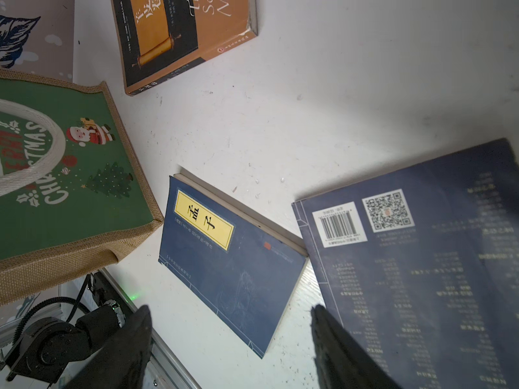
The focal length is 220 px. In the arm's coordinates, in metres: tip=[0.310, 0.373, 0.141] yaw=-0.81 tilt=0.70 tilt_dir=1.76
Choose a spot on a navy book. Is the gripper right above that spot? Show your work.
Navy book: at (425, 241)
Spot straight below the gripper: (311, 242)
Error right in the image ≈ 0.075 m
Error up in the image ≈ 0.016 m
Image right, in the arm's axes = (cos(yaw), sin(yaw)) = (cos(-0.81), sin(-0.81)) = (0.689, -0.724)
Image up, in the arm's axes = (-sin(yaw), cos(yaw)) = (0.724, 0.689)
Move = error right × image right + error up × image up = 0.075 × (0.689, -0.724) + 0.016 × (0.724, 0.689) = (0.063, -0.043) m
New position = tip + move = (0.310, 0.373) + (0.063, -0.043) = (0.373, 0.330) m
Distance to move = √(0.063² + (-0.043)²) = 0.076 m
Lined up (within 0.02 m)? 0.076 ≥ 0.02, so no
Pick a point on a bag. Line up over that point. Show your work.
Bag: at (40, 207)
Spot straight below the gripper: (311, 242)
Error right in the image ≈ -0.262 m
Error up in the image ≈ 0.018 m
Image right, in the arm's axes = (cos(yaw), sin(yaw)) = (cos(-0.81), sin(-0.81)) = (0.689, -0.724)
Image up, in the arm's axes = (-sin(yaw), cos(yaw)) = (0.724, 0.689)
Move = error right × image right + error up × image up = -0.262 × (0.689, -0.724) + 0.018 × (0.724, 0.689) = (-0.167, 0.202) m
New position = tip + move = (0.310, 0.373) + (-0.167, 0.202) = (0.143, 0.575) m
Distance to move = √((-0.167)² + 0.202²) = 0.262 m
Already lined up (within 0.02 m)? 0.262 ≥ 0.02, so no
